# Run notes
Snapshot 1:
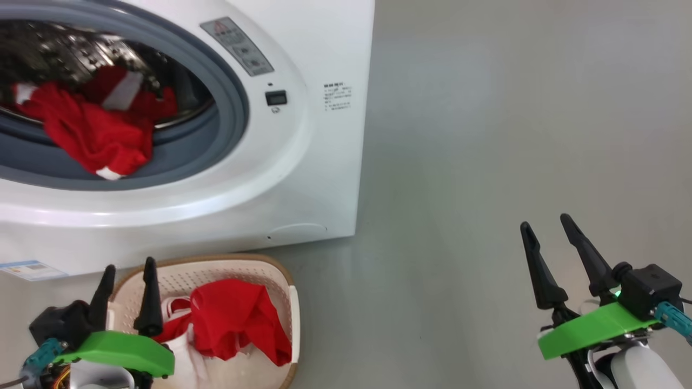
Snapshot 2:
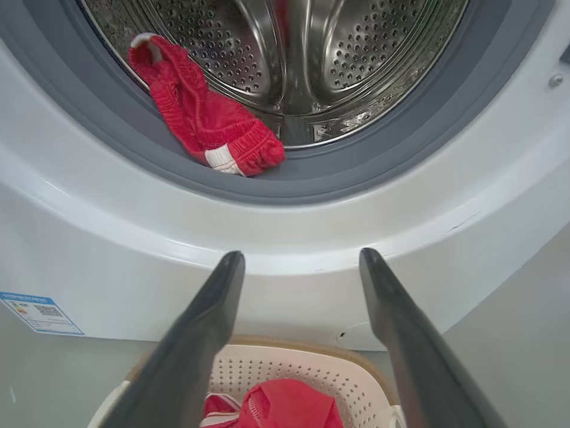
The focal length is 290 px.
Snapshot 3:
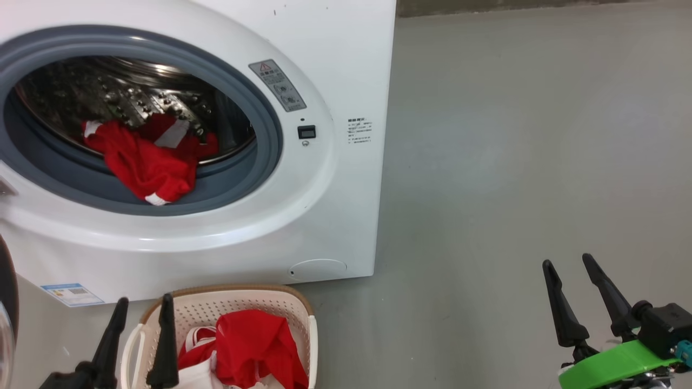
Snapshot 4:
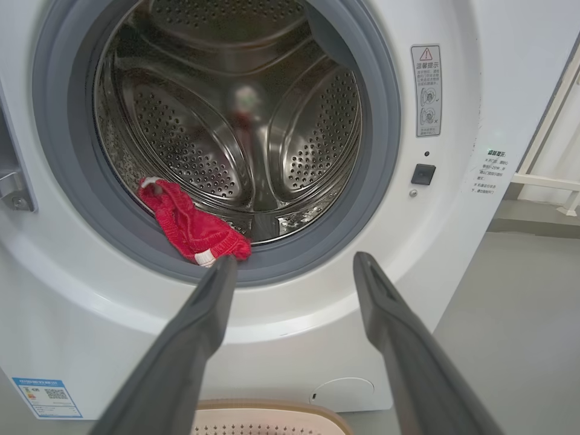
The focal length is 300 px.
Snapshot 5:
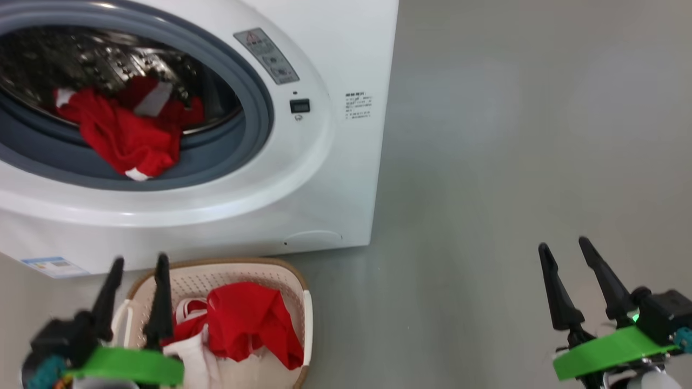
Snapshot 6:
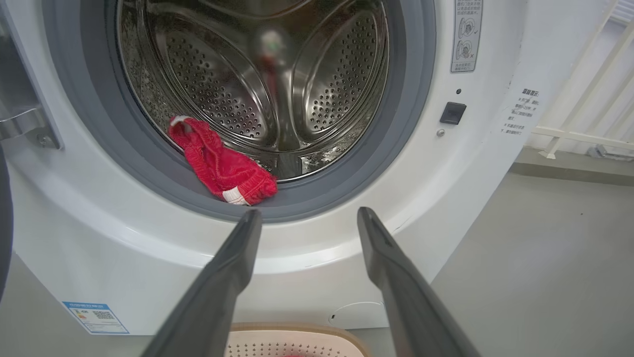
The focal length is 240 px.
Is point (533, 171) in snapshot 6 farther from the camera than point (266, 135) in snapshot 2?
Yes
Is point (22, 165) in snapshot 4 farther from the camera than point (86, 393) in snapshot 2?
No
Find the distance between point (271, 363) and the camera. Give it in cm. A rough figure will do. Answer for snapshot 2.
36
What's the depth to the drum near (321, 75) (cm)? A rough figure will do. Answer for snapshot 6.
54
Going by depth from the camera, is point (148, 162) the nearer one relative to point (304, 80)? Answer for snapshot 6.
Yes
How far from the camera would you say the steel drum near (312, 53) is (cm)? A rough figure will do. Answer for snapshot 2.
49
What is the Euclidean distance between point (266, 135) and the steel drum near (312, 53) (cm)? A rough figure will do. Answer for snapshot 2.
33
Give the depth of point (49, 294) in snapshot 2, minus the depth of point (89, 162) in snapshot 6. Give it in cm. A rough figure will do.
10
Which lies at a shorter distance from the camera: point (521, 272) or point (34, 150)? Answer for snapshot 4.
point (34, 150)
